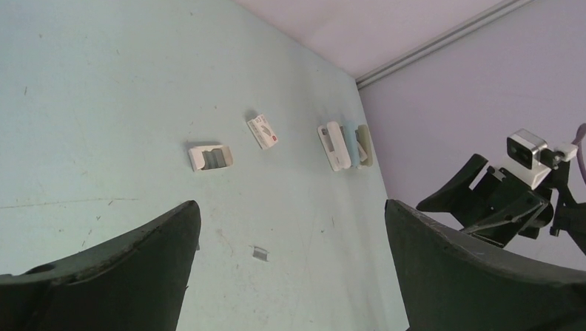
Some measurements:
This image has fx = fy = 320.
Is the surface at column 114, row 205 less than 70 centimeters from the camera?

Yes.

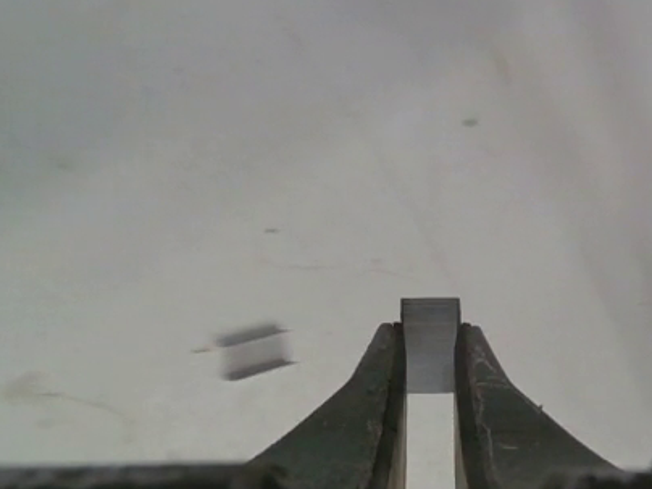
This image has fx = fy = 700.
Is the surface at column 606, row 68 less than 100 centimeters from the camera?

Yes.

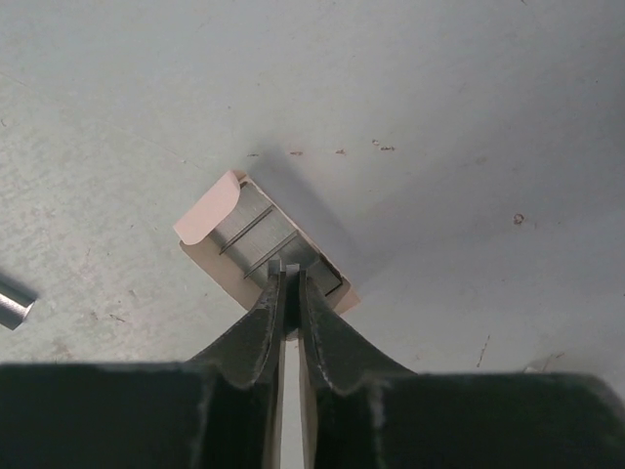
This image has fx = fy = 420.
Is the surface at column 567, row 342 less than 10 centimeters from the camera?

No.

